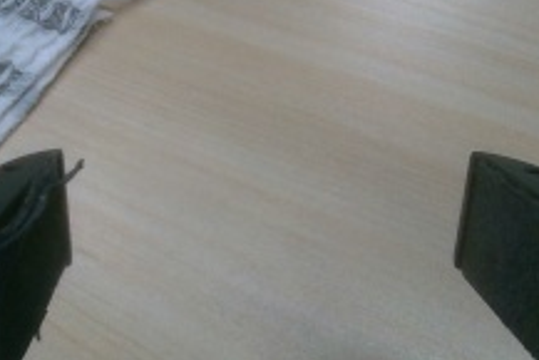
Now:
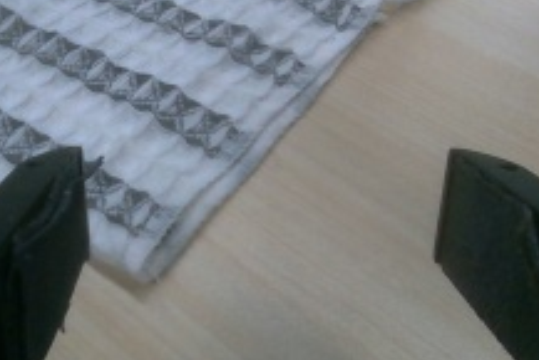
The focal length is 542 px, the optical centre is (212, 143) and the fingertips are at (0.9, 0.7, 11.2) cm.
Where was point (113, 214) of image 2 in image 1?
out of view
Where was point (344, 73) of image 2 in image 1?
[69, 73]
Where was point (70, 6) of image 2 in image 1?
out of view
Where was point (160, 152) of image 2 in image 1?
out of view
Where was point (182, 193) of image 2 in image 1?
out of view
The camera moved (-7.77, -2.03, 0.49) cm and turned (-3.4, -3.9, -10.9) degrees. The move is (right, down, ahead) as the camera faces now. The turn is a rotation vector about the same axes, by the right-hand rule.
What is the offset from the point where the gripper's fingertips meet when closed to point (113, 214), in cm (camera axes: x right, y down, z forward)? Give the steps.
Match in image 1: out of view, so can't triangulate
Estimated depth ≈ 15.6 cm
Right of the camera = (x - centre x) · depth / focal length = (113 - 212) · 15.6 / 542 = -2.8 cm
Down from the camera = (y - centre y) · depth / focal length = (214 - 143) · 15.6 / 542 = 2.0 cm
Offset = (right, down, depth) - fingertips = (-2.8, 2.0, 15.6) - (0.9, 0.7, 11.2) = (-3.7, 1.3, 4.4) cm
If I closed now, would that point be between the fingertips? no
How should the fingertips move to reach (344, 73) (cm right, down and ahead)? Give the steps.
Match in image 1: (69, 73)
Lens distortion: small
With the camera's turn undone = (69, 73) rotated by (3.4, 3.9, 10.9) degrees = (125, 19)
Parallax in x = 125 - 344 = -219 px
Pixels from centre = 125 - 212 = -87 px
Depth = (focal length · move right - pixels from centre · move ahead) / parallax = (542 · (-7.77) - (-87) · 0.49) / (-219) = (-4211.34 - (-42.63)) / (-219) = -4168.71 / (-219) = 19.0 cm
Right of the camera = (x - centre x) · depth / focal length = (344 - 212) · 19.0 / 542 = 4.6 cm
Down from the camera = (y - centre y) · depth / focal length = (73 - 143) · 19.0 / 542 = -2.5 cm
Offset = (right, down, depth) - fingertips = (4.6, -2.5, 19.0) - (0.9, 0.7, 11.2) = (3.7, -3.2, 7.8) cm
If I closed now, would that point be between the fingertips? no
